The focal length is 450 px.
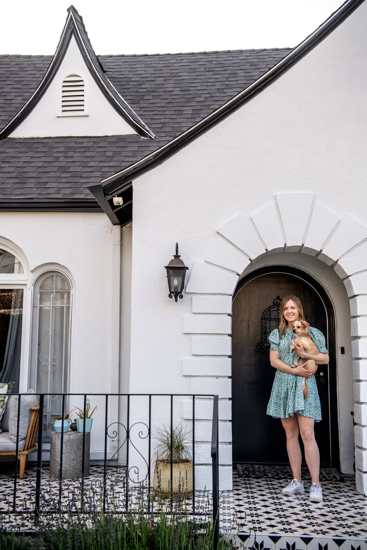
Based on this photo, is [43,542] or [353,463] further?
[353,463]

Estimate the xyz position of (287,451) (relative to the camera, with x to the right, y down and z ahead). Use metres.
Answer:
(1.21, 2.06, 5.23)

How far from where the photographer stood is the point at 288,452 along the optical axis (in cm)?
434

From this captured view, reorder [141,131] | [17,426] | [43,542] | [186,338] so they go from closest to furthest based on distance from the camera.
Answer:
1. [43,542]
2. [17,426]
3. [186,338]
4. [141,131]

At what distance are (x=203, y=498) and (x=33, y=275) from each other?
340 centimetres

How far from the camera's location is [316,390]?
4324mm

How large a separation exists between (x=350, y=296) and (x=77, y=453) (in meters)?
3.34

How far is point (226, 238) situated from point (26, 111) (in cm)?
423

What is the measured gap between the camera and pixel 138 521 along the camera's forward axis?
10.4 feet

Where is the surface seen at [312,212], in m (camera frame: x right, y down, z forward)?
(1.33, -0.64, 4.63)

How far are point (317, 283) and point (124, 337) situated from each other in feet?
8.08

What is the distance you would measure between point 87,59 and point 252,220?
14.8ft

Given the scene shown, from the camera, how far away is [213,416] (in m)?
3.59

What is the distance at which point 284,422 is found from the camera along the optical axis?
4375 mm

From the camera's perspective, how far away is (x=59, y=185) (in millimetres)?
5816

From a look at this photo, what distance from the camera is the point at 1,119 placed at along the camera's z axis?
710 centimetres

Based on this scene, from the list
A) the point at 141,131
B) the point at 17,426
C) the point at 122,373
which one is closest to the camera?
the point at 17,426

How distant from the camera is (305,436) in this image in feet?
13.8

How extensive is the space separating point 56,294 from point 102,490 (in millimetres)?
2688

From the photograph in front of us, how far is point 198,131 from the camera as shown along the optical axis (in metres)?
4.68

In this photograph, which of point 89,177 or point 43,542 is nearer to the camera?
point 43,542

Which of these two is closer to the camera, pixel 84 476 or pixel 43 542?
pixel 43 542

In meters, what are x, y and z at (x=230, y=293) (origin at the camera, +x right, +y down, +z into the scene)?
(0.49, 0.19, 4.62)
